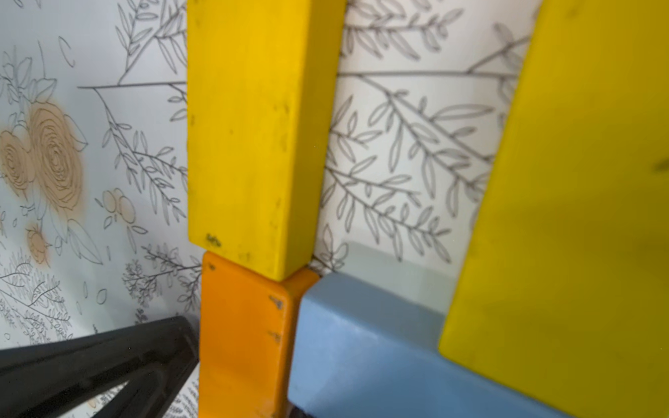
distance from camera to point <231, 6> (mm) ... 66
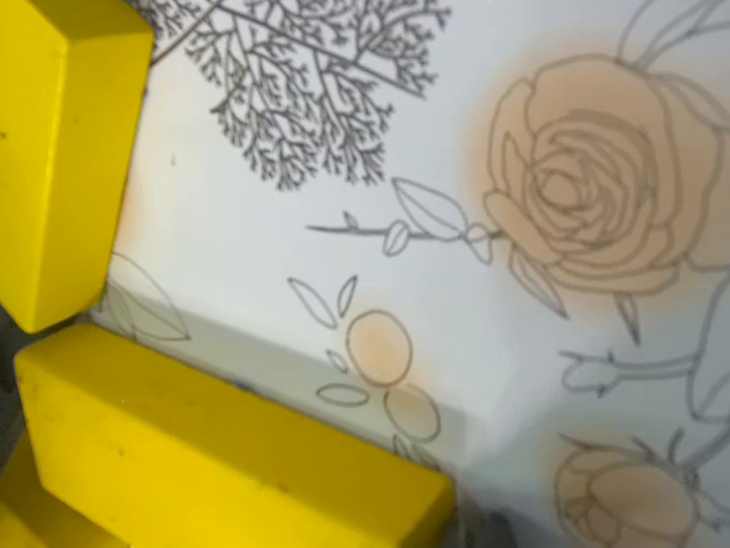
distance from camera to point <221, 352> (mm) ... 129
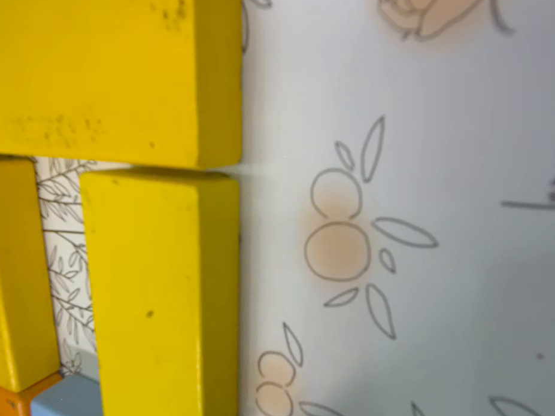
distance from camera to point <396, 172> (mm) ... 71
